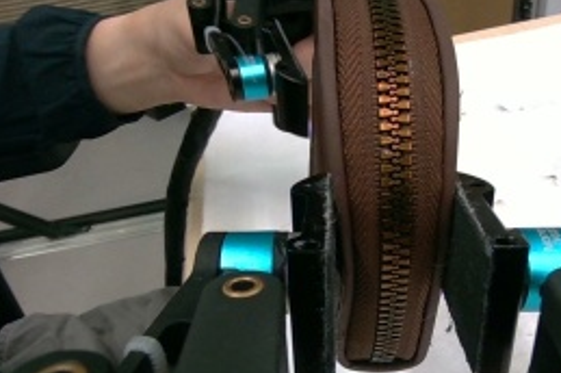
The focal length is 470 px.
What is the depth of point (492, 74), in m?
0.499
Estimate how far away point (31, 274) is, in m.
1.396
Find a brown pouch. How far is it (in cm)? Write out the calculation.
Position in the image: (384, 63)
Edge pixels: (332, 174), (453, 174)
Apparent size = 453 - 332 = 121 px
Real size ≈ 2.5 cm
Depth = focal length · real size / apparent size = 470 · 2.5 / 121 = 9.7 cm
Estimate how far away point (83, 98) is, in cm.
33.5
